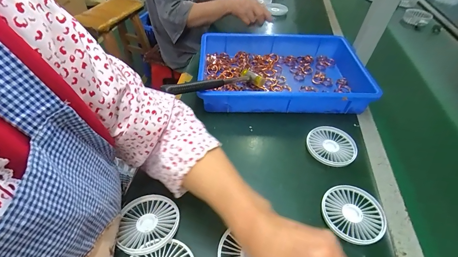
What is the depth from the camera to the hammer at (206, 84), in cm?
49.5
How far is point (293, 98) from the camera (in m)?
0.54
